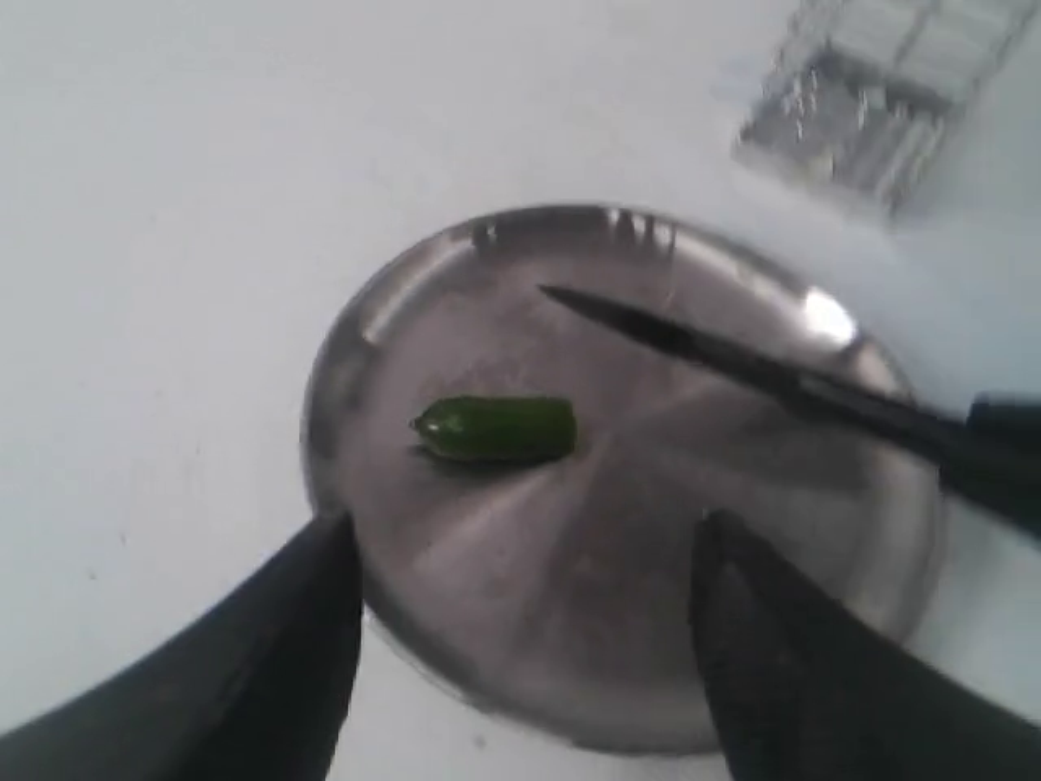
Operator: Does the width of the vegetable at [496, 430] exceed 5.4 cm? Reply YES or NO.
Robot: NO
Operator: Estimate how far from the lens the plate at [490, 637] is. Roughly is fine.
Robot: about 28 cm
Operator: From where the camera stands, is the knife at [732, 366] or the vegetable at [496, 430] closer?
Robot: the vegetable
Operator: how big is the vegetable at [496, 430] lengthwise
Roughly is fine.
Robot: about 6 cm
